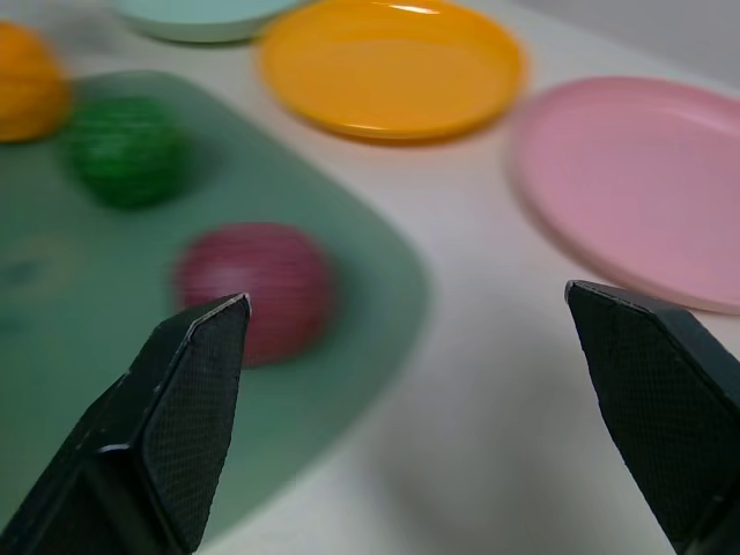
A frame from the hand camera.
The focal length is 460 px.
Operator: Is point (597, 303) located more distant from the camera compared to point (512, 127)? Write 1 for yes and 0 for no.
Robot: 0
Operator: Is it point (229, 328) or point (319, 509) that's farther from the camera? Reply in plain English.
Robot: Checking point (229, 328) against point (319, 509), the farther from the camera turns out to be point (319, 509).
Operator: Checking: how far is point (266, 61) from point (512, 127)? Reply in plain English.
Robot: A straight line from point (266, 61) to point (512, 127) would be 7.2 inches long.
Operator: Can you tell me which is farther away, point (266, 61) or point (84, 128)? Reply in plain English.
Robot: Of point (266, 61) and point (84, 128), the one farther from the camera is point (266, 61).
